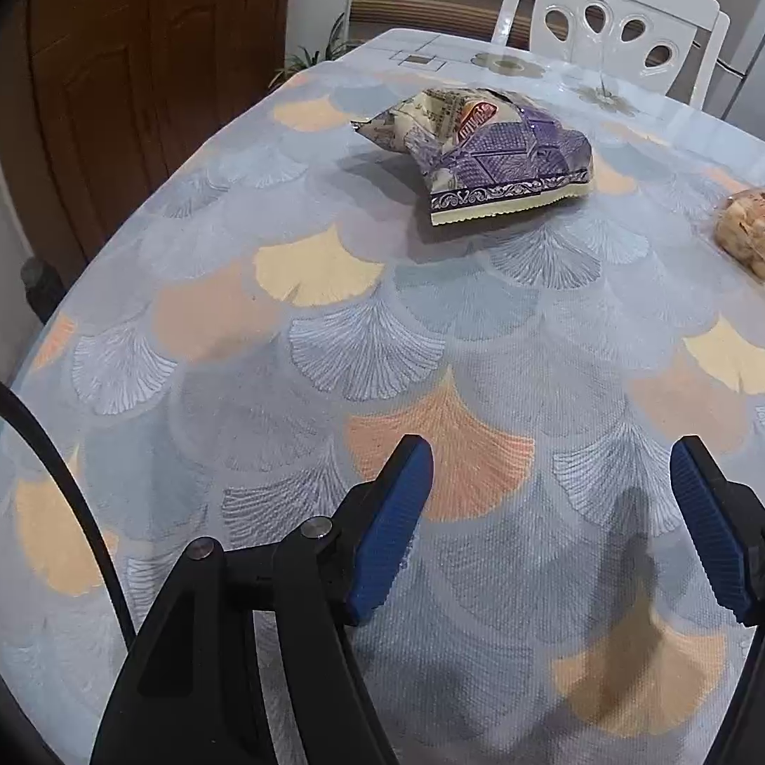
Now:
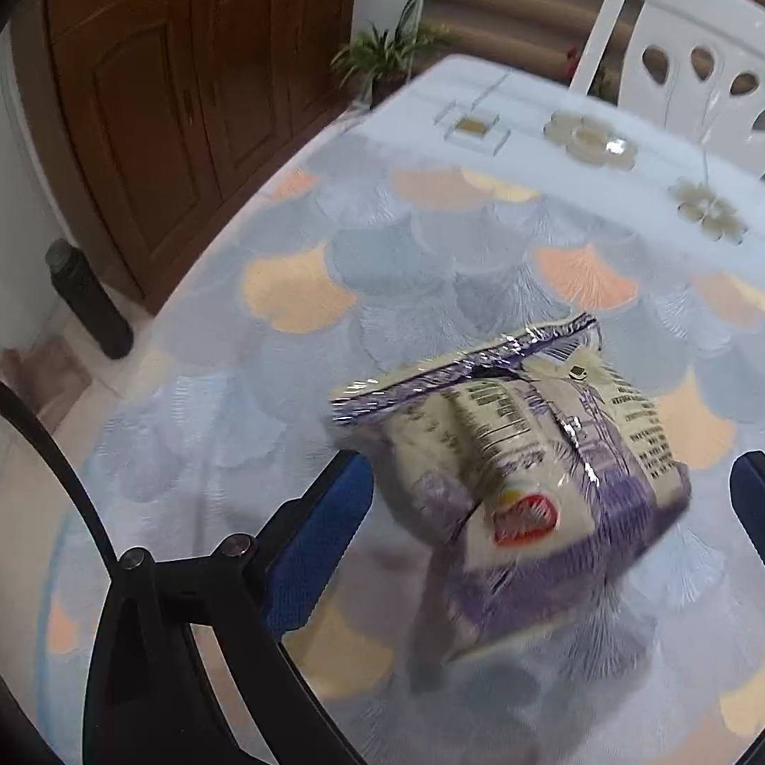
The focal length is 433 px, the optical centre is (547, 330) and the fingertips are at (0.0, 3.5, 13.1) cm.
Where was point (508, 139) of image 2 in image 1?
[445, 64]
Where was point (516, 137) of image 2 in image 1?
[451, 63]
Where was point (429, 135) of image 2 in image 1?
[386, 63]
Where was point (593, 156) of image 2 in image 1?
[511, 71]
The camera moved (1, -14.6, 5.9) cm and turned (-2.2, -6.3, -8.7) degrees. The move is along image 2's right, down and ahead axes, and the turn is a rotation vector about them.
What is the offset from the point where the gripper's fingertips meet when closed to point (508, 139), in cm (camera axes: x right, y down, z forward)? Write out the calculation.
Same point in image 1: (445, 64)
Lens distortion: too large to triangulate
Estimated depth ≈ 30.2 cm
Right of the camera ≈ -3.0 cm
Down from the camera ≈ -14.3 cm
Offset = (right, down, depth) - fingertips = (-3.0, -14.3, 30.2) - (0.0, 3.5, 13.1) = (-3.0, -17.8, 17.1) cm
Between the fingers? no
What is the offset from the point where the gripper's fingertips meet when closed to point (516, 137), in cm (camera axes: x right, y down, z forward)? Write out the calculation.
Same point in image 1: (451, 63)
Lens distortion: too large to triangulate
Estimated depth ≈ 30.7 cm
Right of the camera ≈ -2.4 cm
Down from the camera ≈ -14.7 cm
Offset = (right, down, depth) - fingertips = (-2.4, -14.7, 30.7) - (0.0, 3.5, 13.1) = (-2.4, -18.2, 17.6) cm
Between the fingers? no
